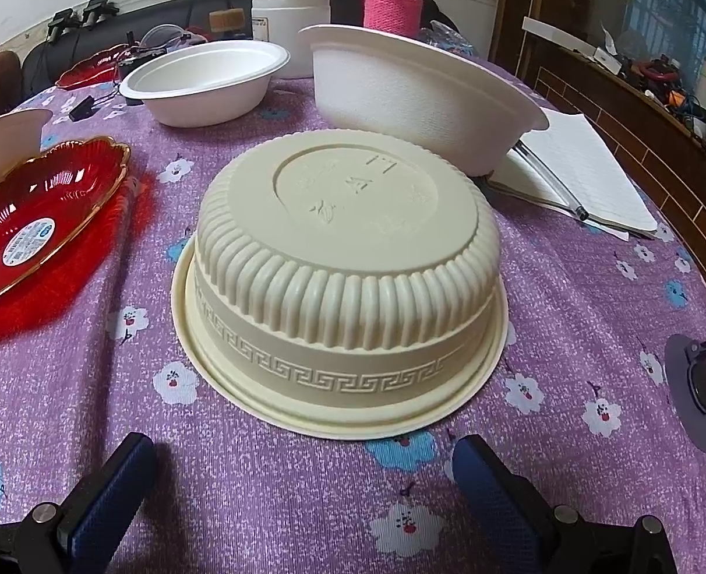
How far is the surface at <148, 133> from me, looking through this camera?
About 23.1cm.
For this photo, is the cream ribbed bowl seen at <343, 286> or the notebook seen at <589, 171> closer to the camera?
The cream ribbed bowl.
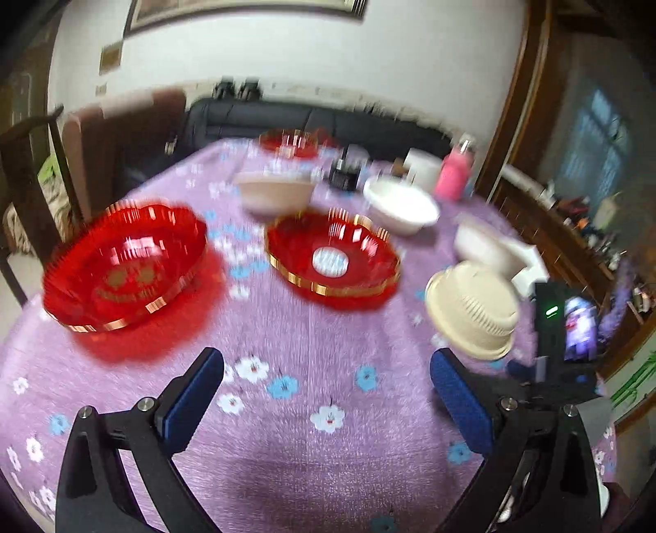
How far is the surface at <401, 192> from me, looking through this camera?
About 43.0cm.
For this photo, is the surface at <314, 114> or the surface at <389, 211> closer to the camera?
The surface at <389, 211>.
